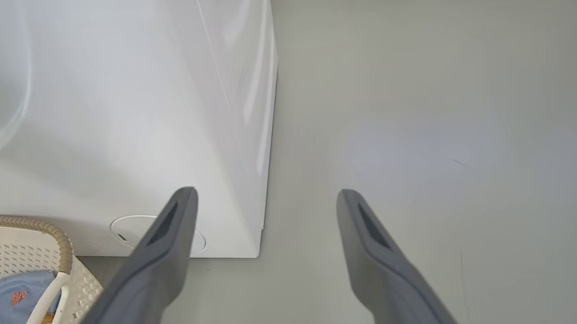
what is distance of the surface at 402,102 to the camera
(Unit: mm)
598 mm
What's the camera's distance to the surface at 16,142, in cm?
25.6 cm
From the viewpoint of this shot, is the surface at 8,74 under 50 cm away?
yes
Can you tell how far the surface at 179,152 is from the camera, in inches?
10.3 in
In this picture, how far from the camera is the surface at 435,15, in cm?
74.1 cm
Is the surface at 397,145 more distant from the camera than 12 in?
yes
